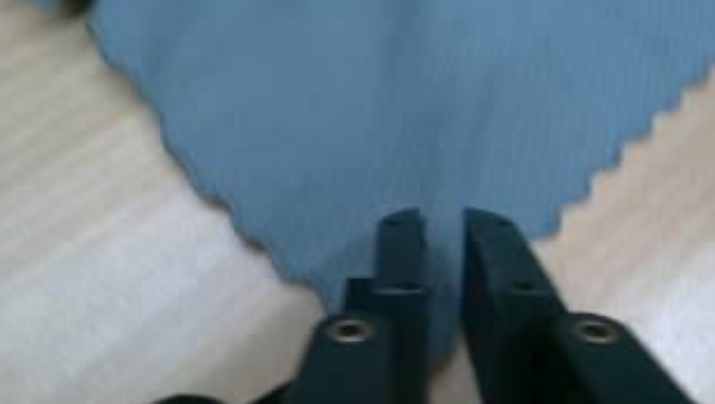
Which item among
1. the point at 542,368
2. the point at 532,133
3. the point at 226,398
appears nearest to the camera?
the point at 542,368

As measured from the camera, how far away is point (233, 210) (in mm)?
116

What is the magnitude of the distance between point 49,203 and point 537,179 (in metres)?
0.12

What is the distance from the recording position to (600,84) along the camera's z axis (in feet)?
0.44

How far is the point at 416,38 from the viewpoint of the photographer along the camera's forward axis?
5.04 inches

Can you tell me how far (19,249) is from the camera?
0.388 feet

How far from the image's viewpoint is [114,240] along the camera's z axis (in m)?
0.12

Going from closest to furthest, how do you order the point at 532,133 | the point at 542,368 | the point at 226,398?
the point at 542,368
the point at 226,398
the point at 532,133

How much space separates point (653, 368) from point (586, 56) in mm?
105

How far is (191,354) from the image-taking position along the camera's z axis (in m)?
0.11

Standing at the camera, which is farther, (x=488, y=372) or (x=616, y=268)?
(x=616, y=268)

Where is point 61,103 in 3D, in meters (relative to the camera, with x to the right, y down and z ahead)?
(-0.075, -0.025, 0.134)

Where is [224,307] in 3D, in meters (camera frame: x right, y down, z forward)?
(-0.029, 0.023, 0.112)

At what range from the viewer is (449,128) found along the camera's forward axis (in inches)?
4.42

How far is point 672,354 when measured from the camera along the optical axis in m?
0.11

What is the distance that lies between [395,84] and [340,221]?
0.04 meters

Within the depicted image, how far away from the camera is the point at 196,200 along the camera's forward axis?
0.12 m

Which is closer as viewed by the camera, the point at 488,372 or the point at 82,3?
the point at 488,372

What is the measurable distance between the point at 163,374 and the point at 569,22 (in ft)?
0.46

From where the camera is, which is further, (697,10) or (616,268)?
(697,10)

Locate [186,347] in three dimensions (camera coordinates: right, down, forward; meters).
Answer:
(-0.036, 0.031, 0.109)

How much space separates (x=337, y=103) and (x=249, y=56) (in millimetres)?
26

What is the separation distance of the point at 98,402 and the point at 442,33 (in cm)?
11.7
